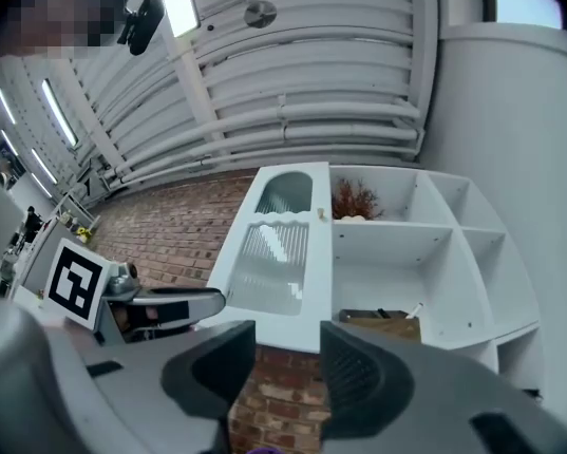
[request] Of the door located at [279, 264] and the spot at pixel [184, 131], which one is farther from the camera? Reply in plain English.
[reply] The spot at pixel [184, 131] is the more distant one.
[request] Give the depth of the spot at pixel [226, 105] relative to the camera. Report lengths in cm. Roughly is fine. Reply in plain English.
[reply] 130 cm or so.
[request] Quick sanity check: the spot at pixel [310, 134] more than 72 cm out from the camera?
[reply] Yep
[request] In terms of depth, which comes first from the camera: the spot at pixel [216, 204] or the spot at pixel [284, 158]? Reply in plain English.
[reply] The spot at pixel [216, 204] is nearer the lens.
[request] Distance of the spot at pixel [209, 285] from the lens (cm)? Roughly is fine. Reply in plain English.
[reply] Around 36 cm.
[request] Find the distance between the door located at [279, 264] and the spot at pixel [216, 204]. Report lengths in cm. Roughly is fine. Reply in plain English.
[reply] ~93 cm
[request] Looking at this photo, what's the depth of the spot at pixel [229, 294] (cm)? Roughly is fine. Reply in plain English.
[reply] About 35 cm.
